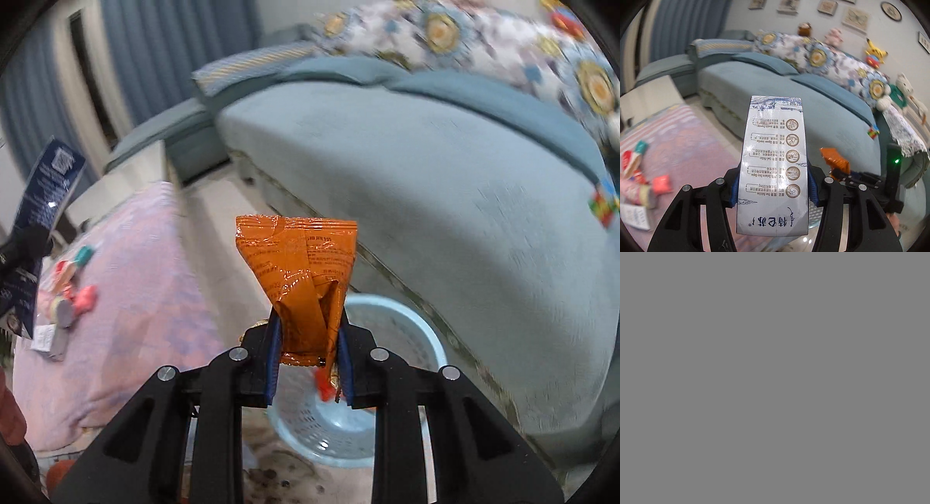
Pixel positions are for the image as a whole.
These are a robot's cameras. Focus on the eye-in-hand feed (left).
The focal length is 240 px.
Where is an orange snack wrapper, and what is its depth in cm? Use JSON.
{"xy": [300, 271], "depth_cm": 10.0}
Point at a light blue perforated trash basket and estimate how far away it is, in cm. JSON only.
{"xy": [422, 329], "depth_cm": 32.3}
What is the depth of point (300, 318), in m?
0.097
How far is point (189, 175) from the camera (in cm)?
130.4
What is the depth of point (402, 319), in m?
0.352
